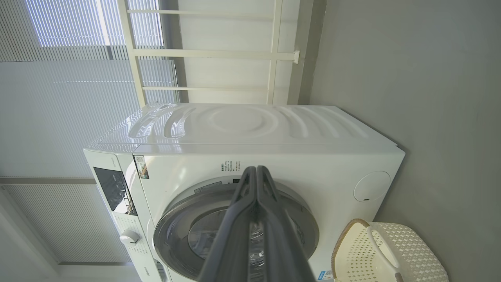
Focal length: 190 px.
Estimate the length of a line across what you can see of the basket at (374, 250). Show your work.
True size ≈ 24.4 cm
Endpoints: (336, 250), (431, 250)
Apparent size = 431 − 336 = 95 px
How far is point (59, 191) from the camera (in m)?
1.429
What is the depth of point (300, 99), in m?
1.062
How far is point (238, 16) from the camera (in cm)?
97.2
